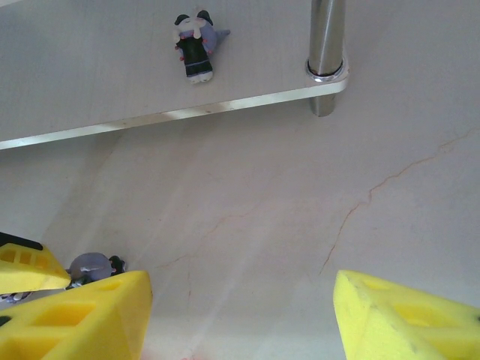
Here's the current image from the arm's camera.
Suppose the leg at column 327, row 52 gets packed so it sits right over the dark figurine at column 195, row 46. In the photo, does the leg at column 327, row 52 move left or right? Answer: Left
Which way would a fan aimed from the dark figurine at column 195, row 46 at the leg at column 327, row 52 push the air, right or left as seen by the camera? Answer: Right
